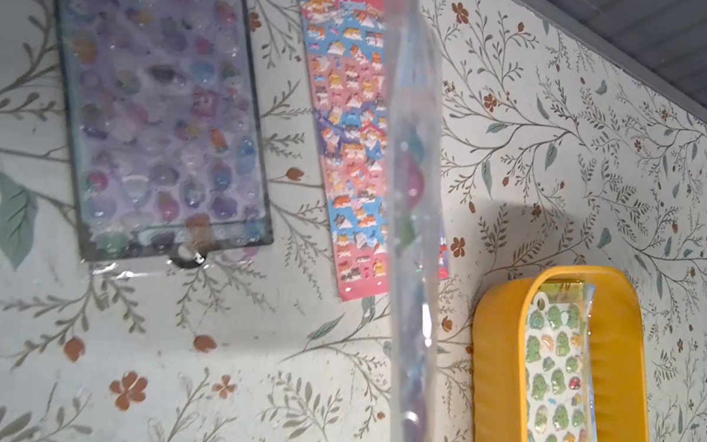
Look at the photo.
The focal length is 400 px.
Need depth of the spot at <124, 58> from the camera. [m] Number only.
0.236
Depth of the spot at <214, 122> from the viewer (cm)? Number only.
25.2
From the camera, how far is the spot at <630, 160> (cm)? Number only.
45.1
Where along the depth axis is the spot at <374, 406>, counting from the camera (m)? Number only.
0.271
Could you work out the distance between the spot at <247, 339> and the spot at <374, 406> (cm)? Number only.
9.9
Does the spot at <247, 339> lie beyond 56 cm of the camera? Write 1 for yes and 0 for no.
0
